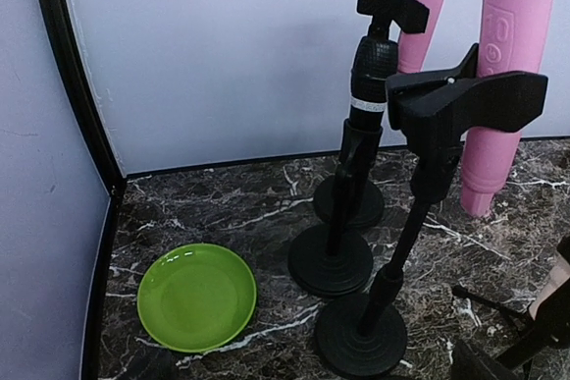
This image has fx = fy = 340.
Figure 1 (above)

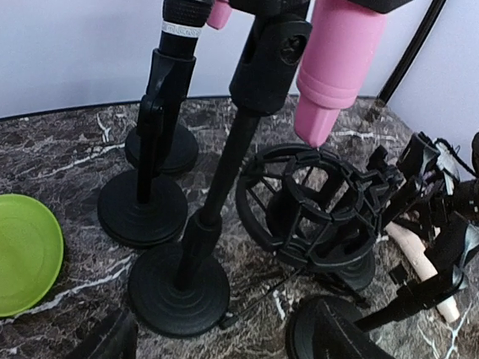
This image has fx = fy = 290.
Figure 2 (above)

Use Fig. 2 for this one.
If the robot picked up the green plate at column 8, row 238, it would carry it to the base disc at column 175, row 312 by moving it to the right in the frame.
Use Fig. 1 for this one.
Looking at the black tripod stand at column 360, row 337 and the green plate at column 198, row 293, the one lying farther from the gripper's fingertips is the green plate.
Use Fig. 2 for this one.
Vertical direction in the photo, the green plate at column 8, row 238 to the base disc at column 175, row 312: down.
